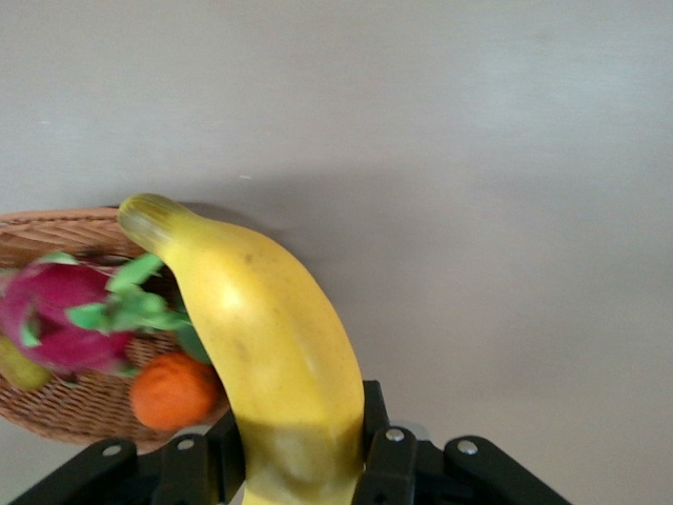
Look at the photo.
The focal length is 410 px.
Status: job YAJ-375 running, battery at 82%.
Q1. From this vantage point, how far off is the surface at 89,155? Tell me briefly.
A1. Around 39.9 centimeters.

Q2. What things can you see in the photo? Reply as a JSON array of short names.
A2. ["banana", "dragon fruit", "orange citrus fruit", "yellow-green fruit", "woven basket", "black gripper", "light grey surface"]

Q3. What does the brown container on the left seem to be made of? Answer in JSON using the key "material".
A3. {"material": "woven wicker"}

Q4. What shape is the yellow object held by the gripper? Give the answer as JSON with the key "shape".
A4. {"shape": "long and curved"}

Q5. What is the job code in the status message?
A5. YAJ-375

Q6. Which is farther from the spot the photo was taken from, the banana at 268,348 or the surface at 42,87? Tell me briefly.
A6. The surface at 42,87.

